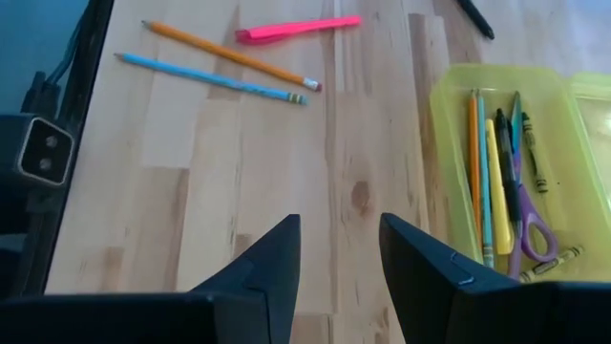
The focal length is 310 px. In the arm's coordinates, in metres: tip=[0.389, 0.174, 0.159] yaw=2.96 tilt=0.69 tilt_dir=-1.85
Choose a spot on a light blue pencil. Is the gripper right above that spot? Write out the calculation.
Light blue pencil: pixel (220, 80)
Spot straight below the gripper: (307, 255)
Error right in the image ≈ -0.087 m
Error up in the image ≈ 0.161 m
Image right, in the arm's axes = (cos(yaw), sin(yaw)) = (cos(2.96), sin(2.96)) = (-0.984, 0.181)
Image up, in the arm's axes = (-sin(yaw), cos(yaw)) = (-0.181, -0.984)
Move = error right · image right + error up · image up = -0.087 · (-0.984, 0.181) + 0.161 · (-0.181, -0.984) = (0.056, -0.174) m
Goal = tip + move = (0.389, 0.174) + (0.056, -0.174) = (0.445, 0.000) m
Distance to move = √(0.056² + (-0.174)²) = 0.183 m
Lined up (within 0.02 m)? 0.183 ≥ 0.02, so no
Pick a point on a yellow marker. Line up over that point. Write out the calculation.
Yellow marker: pixel (503, 238)
Spot straight below the gripper: (307, 255)
Error right in the image ≈ 0.171 m
Error up in the image ≈ 0.015 m
Image right, in the arm's axes = (cos(yaw), sin(yaw)) = (cos(2.96), sin(2.96)) = (-0.984, 0.181)
Image up, in the arm's axes = (-sin(yaw), cos(yaw)) = (-0.181, -0.984)
Move = error right · image right + error up · image up = 0.171 · (-0.984, 0.181) + 0.015 · (-0.181, -0.984) = (-0.171, 0.016) m
Goal = tip + move = (0.389, 0.174) + (-0.171, 0.016) = (0.218, 0.190) m
Distance to move = √((-0.171)² + 0.016²) = 0.172 m
Lined up before the move (within 0.02 m)? 0.172 ≥ 0.02, so no
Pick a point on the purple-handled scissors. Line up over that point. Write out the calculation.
Purple-handled scissors: pixel (531, 218)
Spot straight below the gripper: (307, 255)
Error right in the image ≈ 0.212 m
Error up in the image ≈ 0.035 m
Image right, in the arm's axes = (cos(yaw), sin(yaw)) = (cos(2.96), sin(2.96)) = (-0.984, 0.181)
Image up, in the arm's axes = (-sin(yaw), cos(yaw)) = (-0.181, -0.984)
Move = error right · image right + error up · image up = 0.212 · (-0.984, 0.181) + 0.035 · (-0.181, -0.984) = (-0.215, 0.004) m
Goal = tip + move = (0.389, 0.174) + (-0.215, 0.004) = (0.174, 0.178) m
Distance to move = √((-0.215)² + 0.004²) = 0.215 m
Lined up before the move (within 0.02 m)? 0.215 ≥ 0.02, so no
